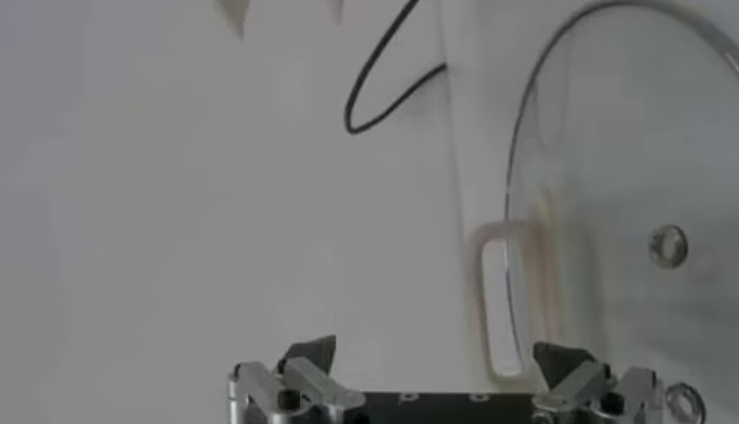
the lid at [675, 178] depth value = 17.3 cm
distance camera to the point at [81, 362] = 55.3 cm
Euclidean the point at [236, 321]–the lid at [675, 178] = 48.2 cm
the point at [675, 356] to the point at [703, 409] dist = 2.1 cm
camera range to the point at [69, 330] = 55.5 cm
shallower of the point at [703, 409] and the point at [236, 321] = the point at [703, 409]
